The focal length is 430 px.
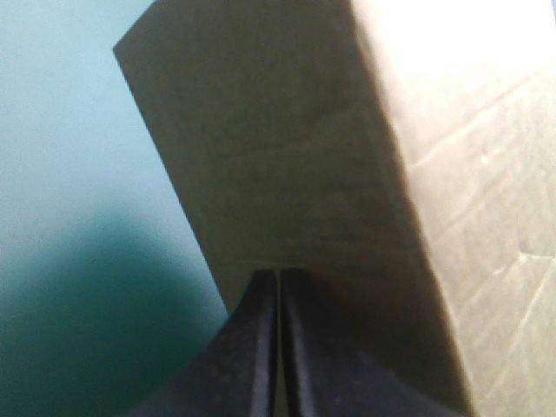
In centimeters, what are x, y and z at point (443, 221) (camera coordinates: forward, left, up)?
(8.8, -3.4, -0.7)

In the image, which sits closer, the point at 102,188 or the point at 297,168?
the point at 297,168

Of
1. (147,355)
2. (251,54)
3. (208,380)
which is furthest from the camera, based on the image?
(147,355)

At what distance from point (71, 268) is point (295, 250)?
0.813ft

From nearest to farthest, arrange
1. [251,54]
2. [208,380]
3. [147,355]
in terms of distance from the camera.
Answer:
1. [208,380]
2. [251,54]
3. [147,355]

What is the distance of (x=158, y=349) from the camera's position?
1.062 ft

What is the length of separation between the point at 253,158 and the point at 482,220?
0.188 feet

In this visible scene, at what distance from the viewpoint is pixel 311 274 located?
0.115 m

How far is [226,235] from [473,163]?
8.0 centimetres

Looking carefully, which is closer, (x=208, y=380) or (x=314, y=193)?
(x=208, y=380)

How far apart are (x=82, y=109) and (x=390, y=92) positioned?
36.8cm

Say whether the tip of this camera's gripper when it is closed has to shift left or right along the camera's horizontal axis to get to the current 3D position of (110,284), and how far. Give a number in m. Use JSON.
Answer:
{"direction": "left", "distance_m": 0.124}

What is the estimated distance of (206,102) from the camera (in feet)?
0.400

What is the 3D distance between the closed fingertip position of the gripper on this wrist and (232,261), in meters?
0.033

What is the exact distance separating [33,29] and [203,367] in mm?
418

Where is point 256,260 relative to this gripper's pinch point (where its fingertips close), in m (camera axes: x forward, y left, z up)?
(0.015, 0.007, 0.009)

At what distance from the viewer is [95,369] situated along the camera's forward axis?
28.5 cm

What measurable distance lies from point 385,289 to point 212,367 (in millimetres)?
43

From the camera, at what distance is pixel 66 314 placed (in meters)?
0.290

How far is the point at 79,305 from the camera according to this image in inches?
11.78

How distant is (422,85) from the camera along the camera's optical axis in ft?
0.280

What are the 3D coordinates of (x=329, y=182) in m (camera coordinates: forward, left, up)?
(0.096, -0.012, 0.001)

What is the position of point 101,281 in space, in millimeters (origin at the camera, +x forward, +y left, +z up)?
(319, 128, -69)

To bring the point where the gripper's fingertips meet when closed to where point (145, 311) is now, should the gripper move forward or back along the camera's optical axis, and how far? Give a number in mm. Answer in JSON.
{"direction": "forward", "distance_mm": 212}

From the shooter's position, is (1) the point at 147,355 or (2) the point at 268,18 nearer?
(2) the point at 268,18

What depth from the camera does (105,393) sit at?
0.282m

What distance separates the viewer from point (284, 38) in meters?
0.090
